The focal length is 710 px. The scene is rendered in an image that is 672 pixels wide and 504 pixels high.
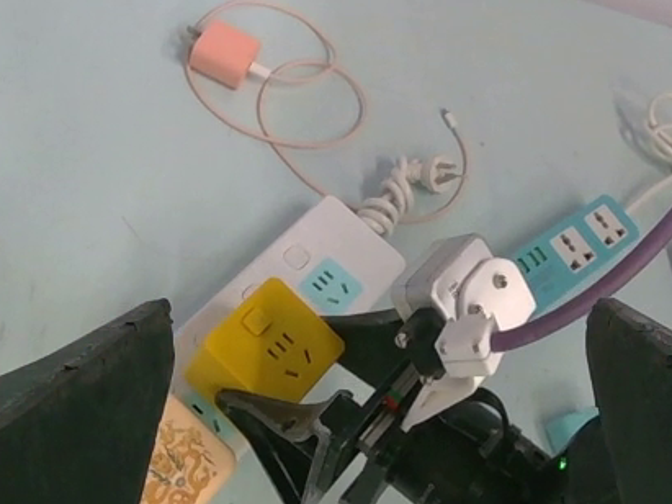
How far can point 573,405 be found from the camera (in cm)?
52.9

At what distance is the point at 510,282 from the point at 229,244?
27.0cm

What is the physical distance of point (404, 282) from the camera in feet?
0.904

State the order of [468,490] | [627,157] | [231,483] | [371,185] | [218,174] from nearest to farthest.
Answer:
[468,490]
[231,483]
[218,174]
[371,185]
[627,157]

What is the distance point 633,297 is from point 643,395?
530mm

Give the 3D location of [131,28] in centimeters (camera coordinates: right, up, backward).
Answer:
(-16.0, 17.6, -56.0)

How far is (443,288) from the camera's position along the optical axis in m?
0.261

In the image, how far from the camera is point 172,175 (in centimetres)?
51.1

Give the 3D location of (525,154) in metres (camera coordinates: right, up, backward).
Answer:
(0.176, 0.090, -0.638)

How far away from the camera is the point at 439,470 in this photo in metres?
0.312

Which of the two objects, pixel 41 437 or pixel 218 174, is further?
pixel 218 174

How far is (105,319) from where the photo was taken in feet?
1.473

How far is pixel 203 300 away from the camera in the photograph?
47.6 cm

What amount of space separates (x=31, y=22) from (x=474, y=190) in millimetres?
371

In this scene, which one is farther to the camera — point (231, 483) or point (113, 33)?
point (113, 33)

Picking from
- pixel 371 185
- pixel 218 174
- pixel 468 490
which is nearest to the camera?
pixel 468 490

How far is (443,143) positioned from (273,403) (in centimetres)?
33.7

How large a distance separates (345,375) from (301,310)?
3.54 inches

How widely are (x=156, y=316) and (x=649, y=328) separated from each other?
9.3cm

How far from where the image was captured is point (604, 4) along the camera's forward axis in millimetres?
802

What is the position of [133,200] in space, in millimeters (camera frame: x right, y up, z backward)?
(-138, 36, -492)

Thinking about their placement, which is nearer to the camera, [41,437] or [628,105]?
[41,437]

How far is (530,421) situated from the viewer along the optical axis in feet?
1.675
